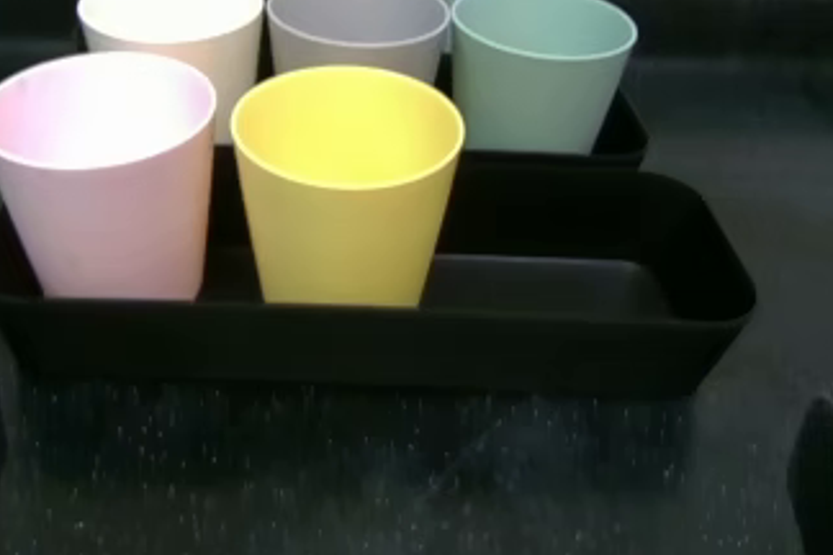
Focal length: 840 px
**Slicing the image top to bottom at a point between the yellow cup at [348, 132] and the pink cup at [91, 122], would the yellow cup at [348, 132] be in the left or right half?**
Right

**Laying a cloth over one half of the frame, left or right, which half leaves the part of the black tray at [592, 294] uncovered?**
Left

**Which horizontal direction in the image must a gripper holding the pink cup at [91, 122] go to deliver it to the yellow cup at [348, 132], right or left?**
Right

